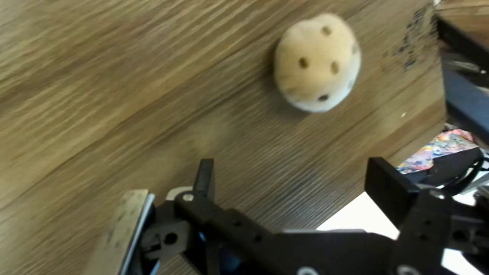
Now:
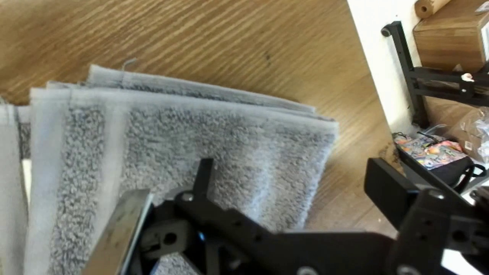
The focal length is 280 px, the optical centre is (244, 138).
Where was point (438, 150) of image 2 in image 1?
[448, 138]
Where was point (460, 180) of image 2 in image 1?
[467, 173]
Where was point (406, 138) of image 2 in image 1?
hidden
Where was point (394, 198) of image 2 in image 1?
on the gripper
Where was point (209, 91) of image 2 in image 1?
out of view
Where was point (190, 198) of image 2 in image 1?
on the gripper
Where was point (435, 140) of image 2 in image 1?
[446, 128]
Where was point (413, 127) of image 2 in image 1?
hidden
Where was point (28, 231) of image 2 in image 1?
out of view
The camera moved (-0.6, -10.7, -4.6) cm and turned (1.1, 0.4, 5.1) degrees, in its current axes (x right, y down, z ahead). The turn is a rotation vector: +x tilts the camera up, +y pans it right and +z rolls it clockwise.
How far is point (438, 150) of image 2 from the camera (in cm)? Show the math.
Match in image 1: (448, 138)
Lens distortion: small
Without the rotation = (448, 138) rotated by (-1.1, -0.4, -5.1) degrees = (444, 125)
Disparity in y = 125 - 150 = -25 px
Pixels from centre = 125 - 138 = -13 px
Depth = (focal length * move down - pixels from centre * move ahead) / disparity = (280 * (-10.7) - (-13) * (-4.6)) / (-25) = (-2996 - 59.8) / (-25) = -3055.8 / (-25) = 122.2 cm
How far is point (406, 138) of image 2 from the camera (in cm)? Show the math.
Match in image 1: hidden, so can't triangulate
Estimated depth ~ 131.4 cm
